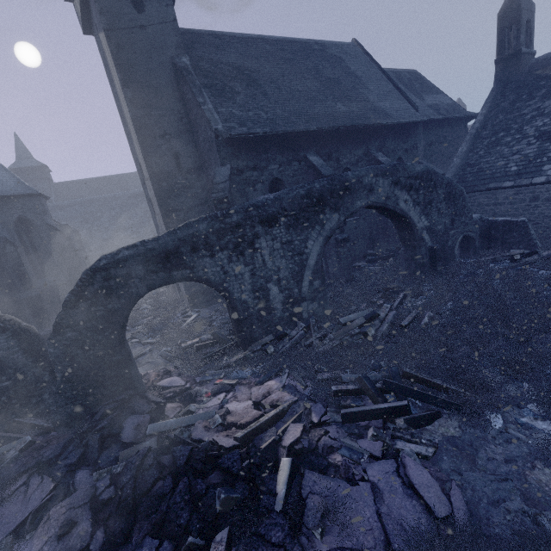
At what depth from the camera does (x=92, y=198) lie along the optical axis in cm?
3275

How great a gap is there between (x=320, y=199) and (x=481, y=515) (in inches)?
298

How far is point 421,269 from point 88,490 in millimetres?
11866

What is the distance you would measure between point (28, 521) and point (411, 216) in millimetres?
12700

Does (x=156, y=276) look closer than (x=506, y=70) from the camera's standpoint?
Yes

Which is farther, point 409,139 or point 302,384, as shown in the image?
point 409,139

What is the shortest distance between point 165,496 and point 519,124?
21128 mm

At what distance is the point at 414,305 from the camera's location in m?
9.03

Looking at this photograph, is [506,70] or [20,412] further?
[506,70]

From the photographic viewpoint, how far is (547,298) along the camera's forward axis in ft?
26.5

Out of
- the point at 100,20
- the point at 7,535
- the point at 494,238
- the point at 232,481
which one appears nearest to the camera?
the point at 232,481

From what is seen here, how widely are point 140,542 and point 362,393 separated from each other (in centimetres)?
432

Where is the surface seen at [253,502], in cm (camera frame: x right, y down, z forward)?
(-31, 318, 386)

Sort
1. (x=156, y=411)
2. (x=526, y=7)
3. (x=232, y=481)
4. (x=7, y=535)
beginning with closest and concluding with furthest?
(x=232, y=481) < (x=7, y=535) < (x=156, y=411) < (x=526, y=7)

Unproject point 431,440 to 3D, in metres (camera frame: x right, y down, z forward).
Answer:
(2.64, 2.79, 4.66)

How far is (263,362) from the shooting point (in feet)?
26.0

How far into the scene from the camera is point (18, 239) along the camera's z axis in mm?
15188

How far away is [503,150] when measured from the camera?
14508 millimetres

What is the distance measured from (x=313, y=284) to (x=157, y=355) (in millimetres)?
6137

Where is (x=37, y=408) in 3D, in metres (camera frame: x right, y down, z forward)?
(-6.22, 3.47, 7.20)

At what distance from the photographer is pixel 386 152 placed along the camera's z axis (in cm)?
1566

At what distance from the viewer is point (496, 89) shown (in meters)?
16.7

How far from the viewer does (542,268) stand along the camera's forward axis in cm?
1012
